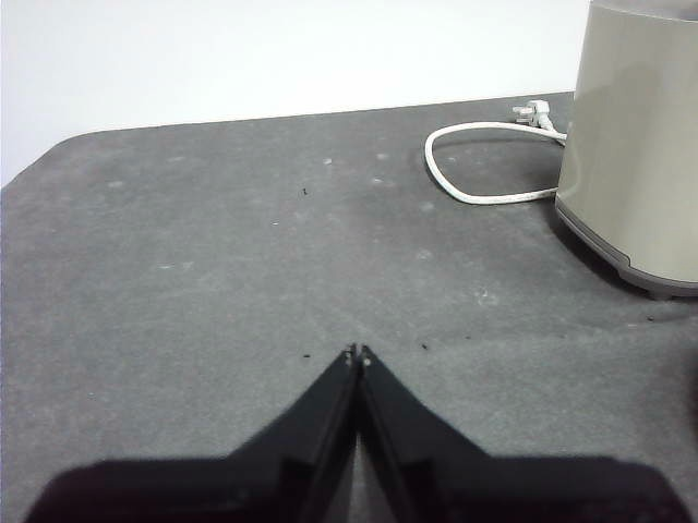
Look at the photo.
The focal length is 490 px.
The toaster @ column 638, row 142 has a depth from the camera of thirty centimetres.
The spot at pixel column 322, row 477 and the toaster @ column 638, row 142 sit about thirty centimetres from each other.
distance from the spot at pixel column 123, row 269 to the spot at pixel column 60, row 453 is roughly eighteen centimetres
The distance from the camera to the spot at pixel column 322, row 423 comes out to nine centimetres.
